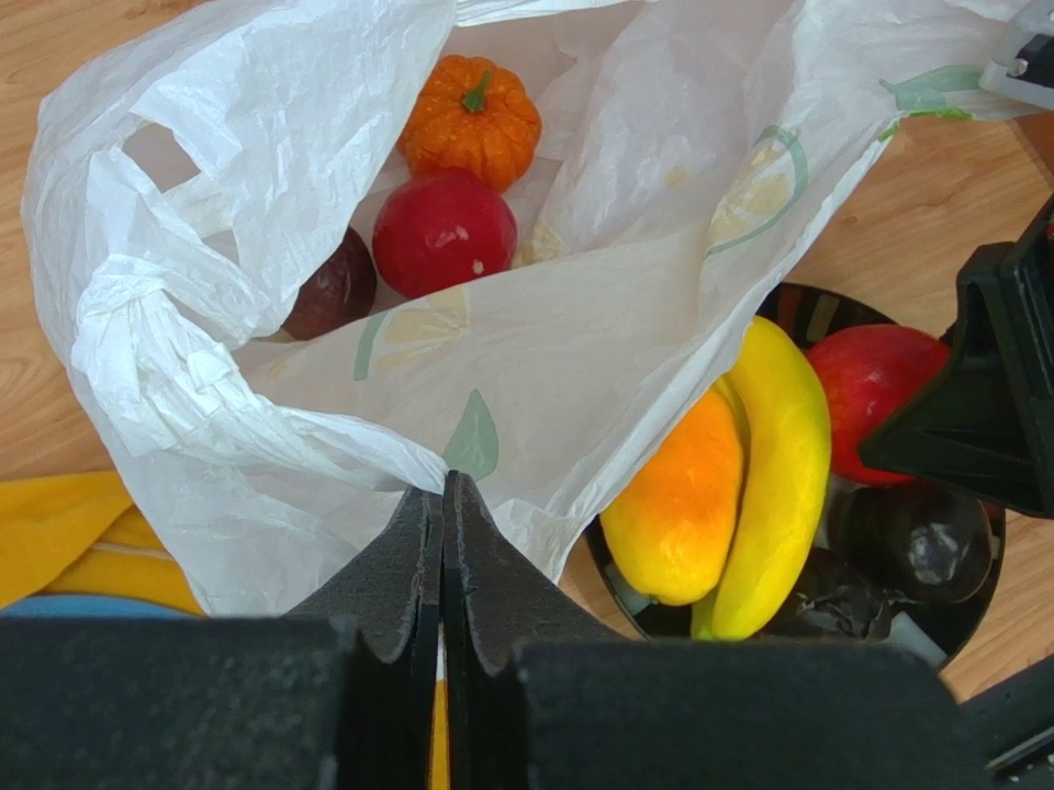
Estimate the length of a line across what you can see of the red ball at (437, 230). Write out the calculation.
Real size ≈ 7.2 cm
Edge pixels: (372, 251), (510, 208)
Size in pixels = √((510 − 372)² + (251 − 208)²) = 145 px
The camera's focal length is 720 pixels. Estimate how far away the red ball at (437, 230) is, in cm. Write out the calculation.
Depth = focal length × real size ÷ size in pixels = 720 × 7.2 ÷ 145 = 35.8 cm
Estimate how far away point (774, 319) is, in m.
0.395
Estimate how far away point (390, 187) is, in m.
0.422
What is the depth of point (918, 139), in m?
0.447
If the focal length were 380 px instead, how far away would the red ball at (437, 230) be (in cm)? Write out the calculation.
Depth = focal length × real size ÷ size in pixels = 380 × 7.2 ÷ 145 = 18.9 cm
